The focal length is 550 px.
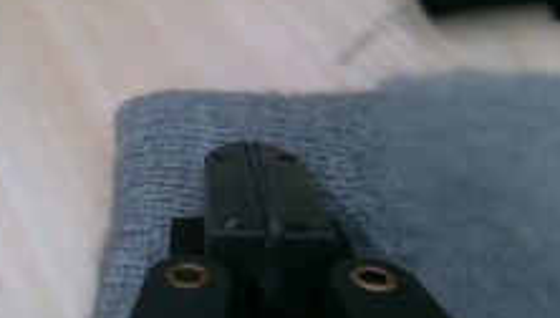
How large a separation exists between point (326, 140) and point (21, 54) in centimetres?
9.4

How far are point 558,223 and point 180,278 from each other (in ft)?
0.257

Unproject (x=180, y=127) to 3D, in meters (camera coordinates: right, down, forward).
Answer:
(-0.023, -0.007, 0.125)

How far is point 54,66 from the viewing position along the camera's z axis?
0.497ft

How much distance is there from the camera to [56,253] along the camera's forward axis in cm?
13.2

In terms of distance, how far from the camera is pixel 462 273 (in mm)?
110

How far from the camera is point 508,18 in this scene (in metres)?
0.161

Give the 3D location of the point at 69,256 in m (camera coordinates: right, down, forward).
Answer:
(-0.053, 0.024, 0.132)

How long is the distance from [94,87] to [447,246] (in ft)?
0.324

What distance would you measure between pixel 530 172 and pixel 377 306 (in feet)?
0.221

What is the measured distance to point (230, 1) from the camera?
0.527ft

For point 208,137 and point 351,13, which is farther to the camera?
point 351,13

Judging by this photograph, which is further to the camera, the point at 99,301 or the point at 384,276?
the point at 99,301

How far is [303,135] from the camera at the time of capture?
12.7cm

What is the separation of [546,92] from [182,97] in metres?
0.084

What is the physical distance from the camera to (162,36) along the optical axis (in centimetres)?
15.5

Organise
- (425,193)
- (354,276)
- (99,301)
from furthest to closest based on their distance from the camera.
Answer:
(425,193) > (99,301) > (354,276)

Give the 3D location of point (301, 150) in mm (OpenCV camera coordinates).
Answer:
(4, -2, 125)

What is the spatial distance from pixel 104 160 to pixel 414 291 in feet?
0.310

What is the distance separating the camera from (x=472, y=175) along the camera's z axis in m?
0.122

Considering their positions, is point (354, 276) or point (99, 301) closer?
point (354, 276)

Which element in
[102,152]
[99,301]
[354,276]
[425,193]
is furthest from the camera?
[102,152]

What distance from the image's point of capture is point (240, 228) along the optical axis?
0.082 meters
